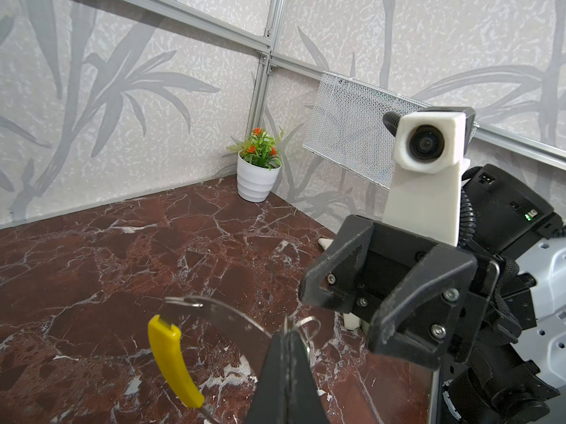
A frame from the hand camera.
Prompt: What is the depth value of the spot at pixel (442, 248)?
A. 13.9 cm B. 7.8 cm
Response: A

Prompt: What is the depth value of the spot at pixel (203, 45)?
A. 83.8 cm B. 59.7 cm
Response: B

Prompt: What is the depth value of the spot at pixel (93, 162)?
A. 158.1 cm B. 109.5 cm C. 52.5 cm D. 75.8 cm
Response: C

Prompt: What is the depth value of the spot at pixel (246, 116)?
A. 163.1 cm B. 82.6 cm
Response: B

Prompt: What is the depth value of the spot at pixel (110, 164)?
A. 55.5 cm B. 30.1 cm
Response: A

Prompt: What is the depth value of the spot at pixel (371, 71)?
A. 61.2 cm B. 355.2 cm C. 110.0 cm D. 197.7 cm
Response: A

